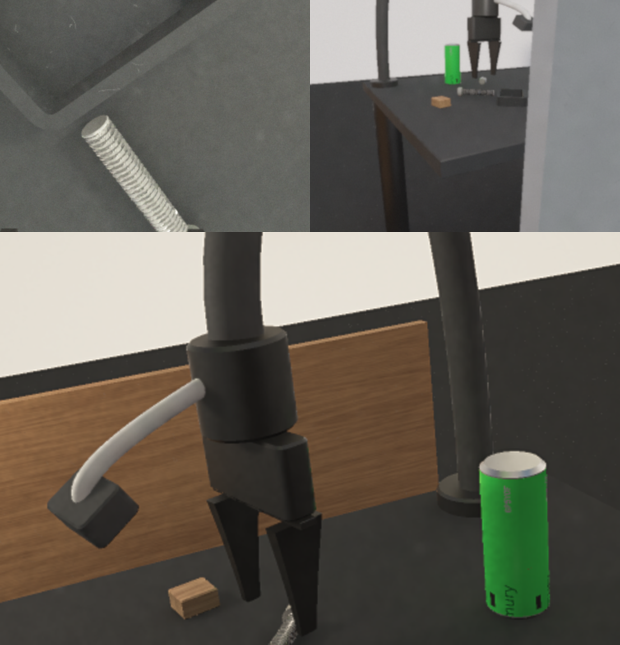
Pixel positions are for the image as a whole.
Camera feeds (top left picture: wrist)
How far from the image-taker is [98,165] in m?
0.21

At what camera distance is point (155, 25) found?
0.18 meters

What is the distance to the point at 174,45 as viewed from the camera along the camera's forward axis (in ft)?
0.53

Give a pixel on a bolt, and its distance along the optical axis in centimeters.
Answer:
(139,187), 19.6 centimeters

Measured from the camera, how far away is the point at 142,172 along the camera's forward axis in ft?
0.64

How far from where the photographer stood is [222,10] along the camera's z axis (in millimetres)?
158

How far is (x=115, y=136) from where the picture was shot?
18.5 centimetres

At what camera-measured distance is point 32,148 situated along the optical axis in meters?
0.20
